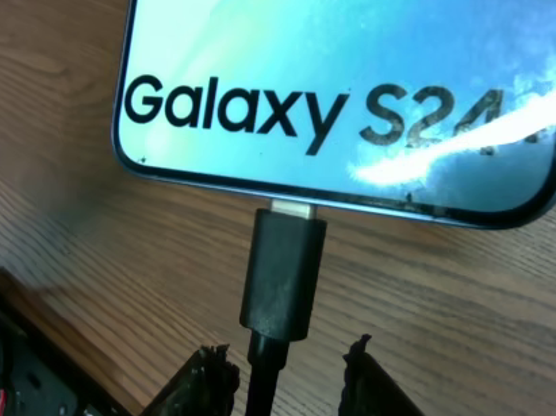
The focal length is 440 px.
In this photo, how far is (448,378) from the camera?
23.2 centimetres

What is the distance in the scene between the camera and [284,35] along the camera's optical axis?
0.230ft

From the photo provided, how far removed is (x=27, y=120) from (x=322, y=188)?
0.424 meters

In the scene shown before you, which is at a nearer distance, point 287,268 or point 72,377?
point 287,268

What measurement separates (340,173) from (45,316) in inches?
14.66

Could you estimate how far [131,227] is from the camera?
1.115 feet

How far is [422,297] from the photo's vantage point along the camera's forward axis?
24.4 cm

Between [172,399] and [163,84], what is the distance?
0.053 metres

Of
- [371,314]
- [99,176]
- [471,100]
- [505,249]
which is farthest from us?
[99,176]

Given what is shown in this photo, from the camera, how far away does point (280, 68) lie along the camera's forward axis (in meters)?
0.070

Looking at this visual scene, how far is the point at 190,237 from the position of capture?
316 mm

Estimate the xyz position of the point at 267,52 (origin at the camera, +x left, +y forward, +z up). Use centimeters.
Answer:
(0.2, 7.1, 2.5)

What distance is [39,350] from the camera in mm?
334

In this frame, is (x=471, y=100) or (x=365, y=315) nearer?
(x=471, y=100)

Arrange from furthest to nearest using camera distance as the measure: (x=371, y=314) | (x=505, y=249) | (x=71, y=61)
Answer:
(x=71, y=61), (x=371, y=314), (x=505, y=249)

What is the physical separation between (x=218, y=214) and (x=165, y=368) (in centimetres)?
11.4

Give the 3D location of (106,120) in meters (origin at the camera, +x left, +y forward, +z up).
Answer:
(0.142, 0.367, 0.072)

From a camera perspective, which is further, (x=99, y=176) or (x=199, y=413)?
(x=99, y=176)

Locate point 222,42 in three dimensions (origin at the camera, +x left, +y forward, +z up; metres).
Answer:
(0.009, 0.074, 0.028)

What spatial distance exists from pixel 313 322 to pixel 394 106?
0.725ft

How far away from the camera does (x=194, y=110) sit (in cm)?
7.5

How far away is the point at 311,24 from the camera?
69 millimetres
